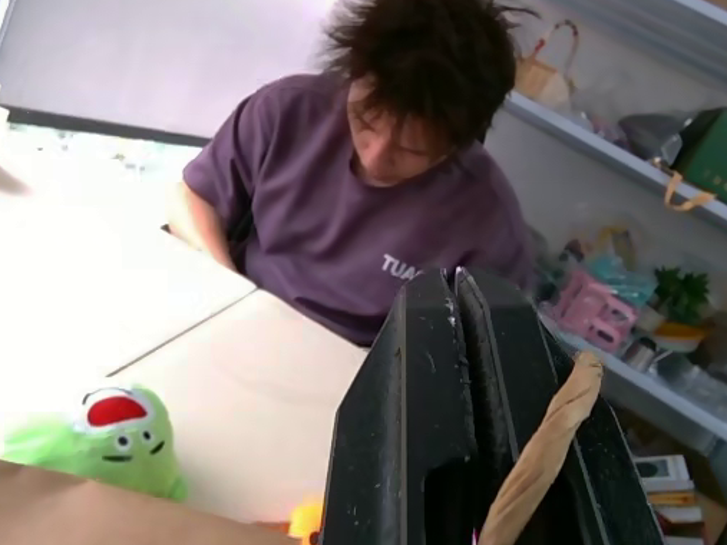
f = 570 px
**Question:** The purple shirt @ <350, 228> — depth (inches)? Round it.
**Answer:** 34

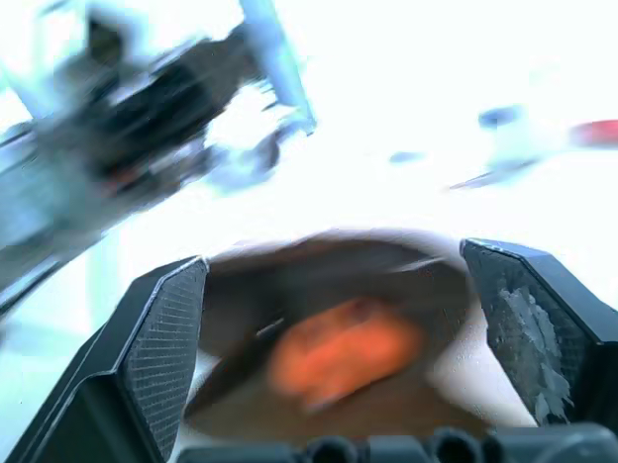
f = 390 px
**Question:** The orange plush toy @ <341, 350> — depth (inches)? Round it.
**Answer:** 11

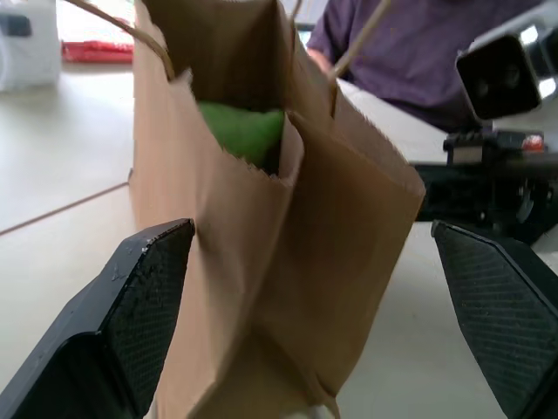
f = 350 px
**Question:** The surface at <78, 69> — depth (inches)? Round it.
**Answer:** 15

